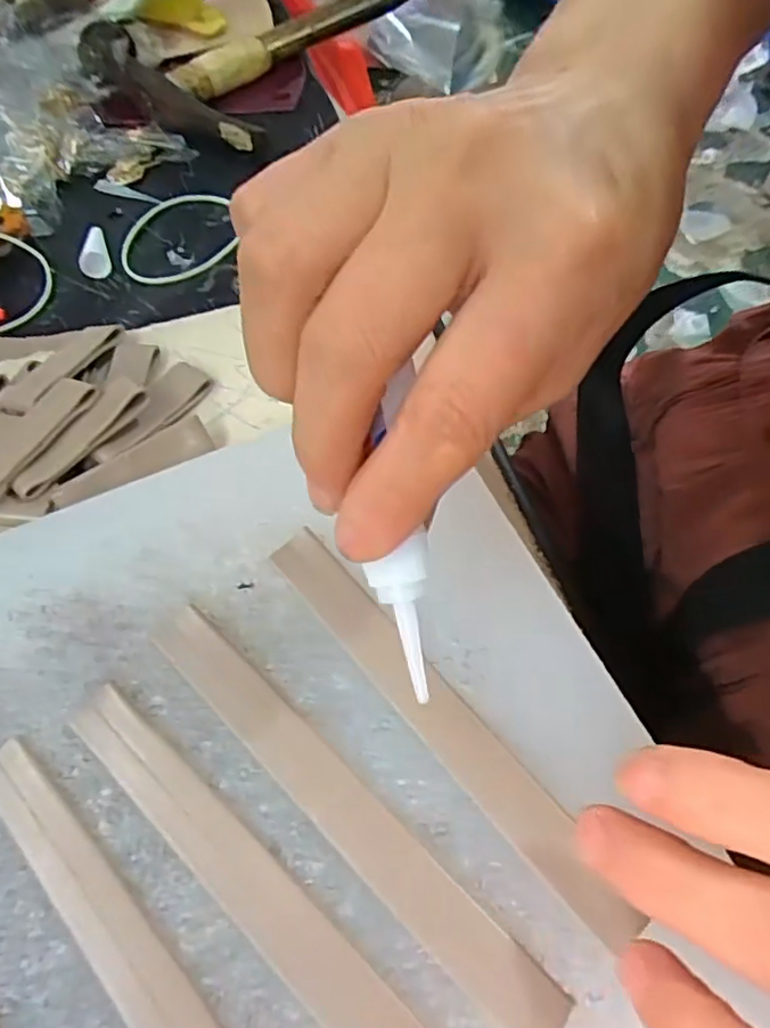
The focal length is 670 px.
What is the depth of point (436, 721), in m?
0.181
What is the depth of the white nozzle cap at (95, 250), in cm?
34.3
